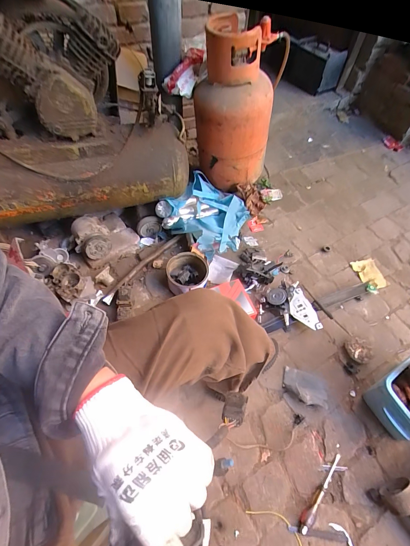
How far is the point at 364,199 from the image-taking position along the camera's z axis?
1.388 m

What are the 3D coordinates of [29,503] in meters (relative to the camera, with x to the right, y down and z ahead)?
(-0.202, 0.266, 0.314)

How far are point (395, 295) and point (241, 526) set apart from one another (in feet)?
3.078

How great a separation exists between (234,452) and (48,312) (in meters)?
0.683

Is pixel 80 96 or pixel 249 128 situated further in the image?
pixel 249 128

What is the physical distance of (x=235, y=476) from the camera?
72.7 cm

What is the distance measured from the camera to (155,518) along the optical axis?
0.215 meters

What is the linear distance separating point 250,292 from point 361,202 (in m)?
0.824

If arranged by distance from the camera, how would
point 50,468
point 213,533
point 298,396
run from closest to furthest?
point 50,468 → point 213,533 → point 298,396

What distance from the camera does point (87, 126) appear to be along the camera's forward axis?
78.5 centimetres

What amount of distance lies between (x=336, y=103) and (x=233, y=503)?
90.07 inches

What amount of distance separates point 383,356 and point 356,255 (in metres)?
0.455

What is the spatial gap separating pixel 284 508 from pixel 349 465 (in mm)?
215

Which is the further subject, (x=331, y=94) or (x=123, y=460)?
(x=331, y=94)

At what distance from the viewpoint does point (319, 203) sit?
136.5 cm

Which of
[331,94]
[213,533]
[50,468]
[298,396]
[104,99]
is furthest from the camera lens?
[331,94]

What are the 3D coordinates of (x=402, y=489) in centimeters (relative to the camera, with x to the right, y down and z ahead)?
(48.4, 53.1, 66.8)

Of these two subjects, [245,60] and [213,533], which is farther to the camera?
[245,60]

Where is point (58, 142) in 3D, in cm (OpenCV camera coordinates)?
(-43.0, -38.4, 79.9)

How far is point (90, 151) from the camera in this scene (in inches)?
33.19

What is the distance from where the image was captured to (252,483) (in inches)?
28.38

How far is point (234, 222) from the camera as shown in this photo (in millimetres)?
1175

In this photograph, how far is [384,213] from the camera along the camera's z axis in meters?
1.317
